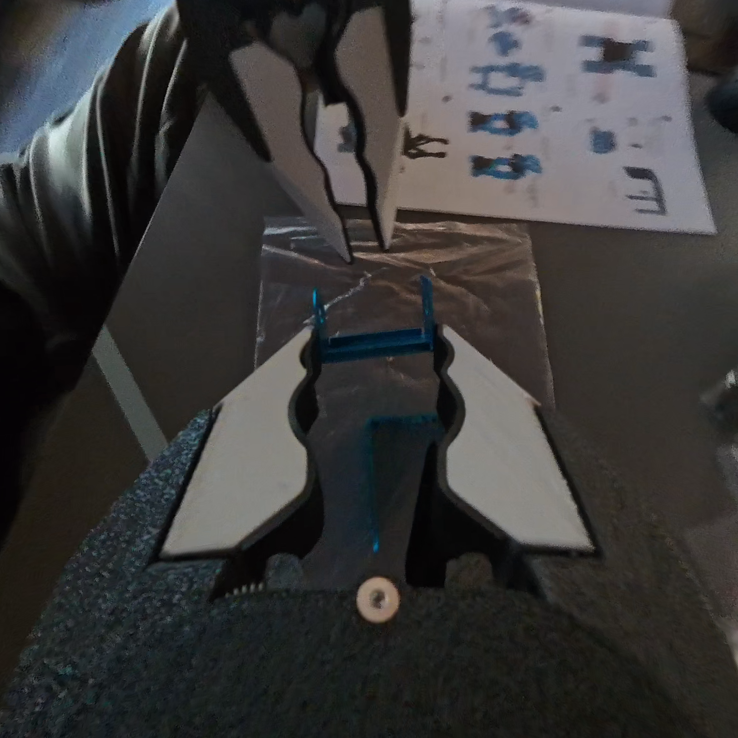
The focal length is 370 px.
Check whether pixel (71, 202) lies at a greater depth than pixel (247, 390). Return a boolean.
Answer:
true
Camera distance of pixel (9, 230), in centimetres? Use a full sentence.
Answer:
In this image, the depth of pixel (9, 230) is roughly 36.3 cm.
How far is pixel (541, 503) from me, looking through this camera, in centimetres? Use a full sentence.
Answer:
The distance between the camera and pixel (541, 503) comes out to 6.8 cm.
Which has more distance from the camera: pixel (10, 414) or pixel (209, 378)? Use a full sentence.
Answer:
Between pixel (209, 378) and pixel (10, 414), the greater distance from the camera belongs to pixel (10, 414).
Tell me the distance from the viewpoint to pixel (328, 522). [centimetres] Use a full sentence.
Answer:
Pixel (328, 522) sits 19.3 cm from the camera.
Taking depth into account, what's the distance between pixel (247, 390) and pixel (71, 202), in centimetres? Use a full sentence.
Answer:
The actual distance between pixel (247, 390) and pixel (71, 202) is close to 41.0 cm.
